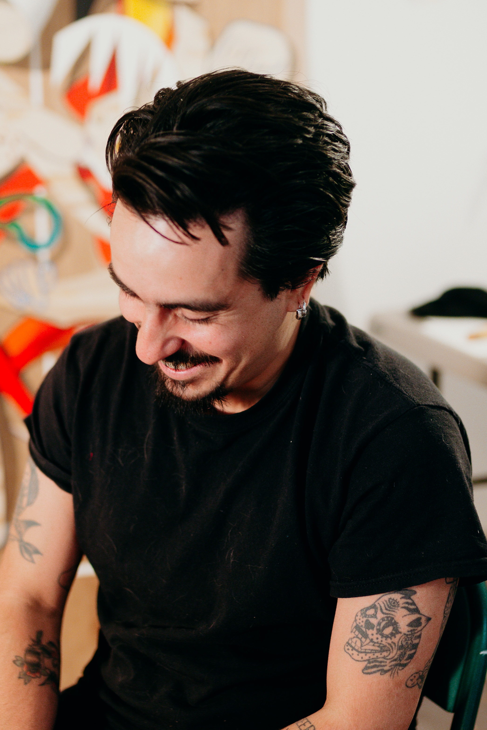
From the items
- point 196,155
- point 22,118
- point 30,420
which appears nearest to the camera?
point 196,155

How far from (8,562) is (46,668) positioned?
0.16 meters

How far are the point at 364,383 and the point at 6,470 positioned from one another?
43.2 inches

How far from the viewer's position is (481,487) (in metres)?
2.42

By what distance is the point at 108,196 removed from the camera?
1.82 m

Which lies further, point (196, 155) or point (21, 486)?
point (21, 486)

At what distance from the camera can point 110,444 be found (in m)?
1.09

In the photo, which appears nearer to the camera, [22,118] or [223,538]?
[223,538]

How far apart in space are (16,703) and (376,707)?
1.45 ft

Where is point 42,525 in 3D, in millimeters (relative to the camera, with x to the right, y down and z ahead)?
(-273, 217, 1156)

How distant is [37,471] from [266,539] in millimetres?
357

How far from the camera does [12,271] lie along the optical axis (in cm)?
178

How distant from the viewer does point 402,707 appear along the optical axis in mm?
926

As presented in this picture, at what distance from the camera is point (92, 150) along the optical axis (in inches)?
70.2

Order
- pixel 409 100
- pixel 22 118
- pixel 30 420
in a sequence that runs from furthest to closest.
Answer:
1. pixel 409 100
2. pixel 22 118
3. pixel 30 420

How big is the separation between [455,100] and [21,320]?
117 centimetres

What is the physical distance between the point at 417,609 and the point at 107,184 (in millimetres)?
1191

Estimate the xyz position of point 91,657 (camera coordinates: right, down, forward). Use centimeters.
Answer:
(-27, 52, 151)

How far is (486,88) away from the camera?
2180mm

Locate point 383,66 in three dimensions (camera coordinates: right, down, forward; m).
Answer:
(0.32, -0.69, 2.06)

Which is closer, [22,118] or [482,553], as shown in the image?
[482,553]

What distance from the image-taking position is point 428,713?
2082mm

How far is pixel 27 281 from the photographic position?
5.89 feet
